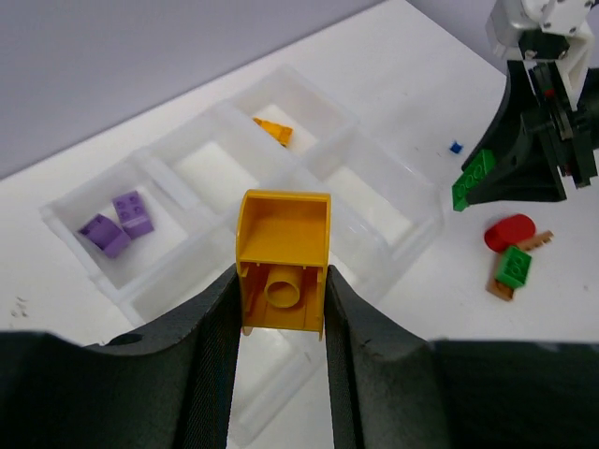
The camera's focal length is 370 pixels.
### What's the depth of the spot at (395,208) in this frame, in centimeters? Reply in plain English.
Its depth is about 52.6 cm.

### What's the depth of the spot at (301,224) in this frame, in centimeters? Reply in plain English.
Its depth is about 13.3 cm.

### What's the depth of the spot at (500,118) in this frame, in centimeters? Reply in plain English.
Its depth is about 31.6 cm.

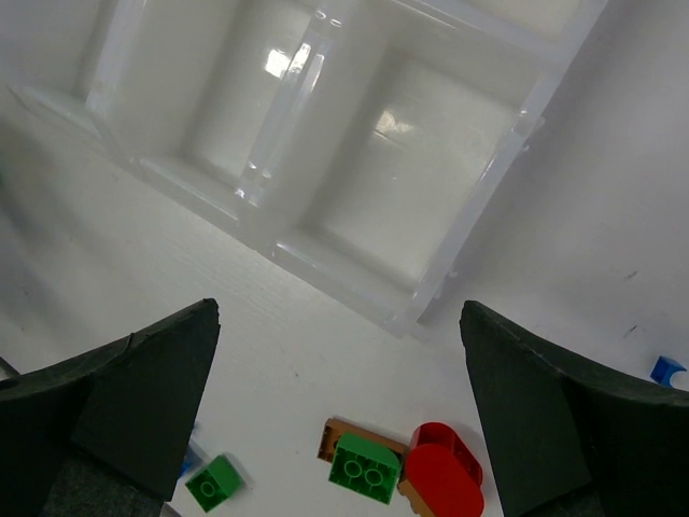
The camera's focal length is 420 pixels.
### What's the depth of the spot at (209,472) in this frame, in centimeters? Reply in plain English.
Its depth is about 35.2 cm.

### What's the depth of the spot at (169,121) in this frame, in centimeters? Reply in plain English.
Its depth is about 31.5 cm.

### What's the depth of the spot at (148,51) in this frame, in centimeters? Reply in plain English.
Its depth is about 26.7 cm.

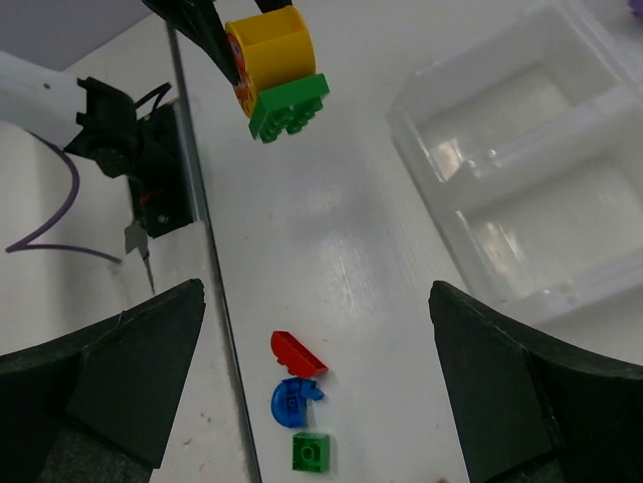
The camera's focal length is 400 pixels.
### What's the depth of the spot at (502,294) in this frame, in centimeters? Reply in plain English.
Its depth is about 33.1 cm.

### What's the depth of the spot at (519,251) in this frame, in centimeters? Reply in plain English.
Its depth is about 37.6 cm.

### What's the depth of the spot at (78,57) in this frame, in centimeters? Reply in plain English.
Its depth is about 69.1 cm.

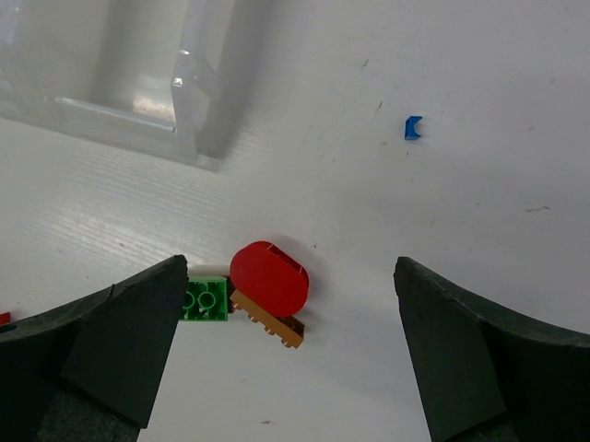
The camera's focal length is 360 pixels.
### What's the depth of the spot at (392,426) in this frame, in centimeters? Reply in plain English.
Its depth is about 30.2 cm.

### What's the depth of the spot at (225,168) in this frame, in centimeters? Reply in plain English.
Its depth is about 29.7 cm.

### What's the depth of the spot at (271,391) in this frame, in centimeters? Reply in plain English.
Its depth is about 30.6 cm.

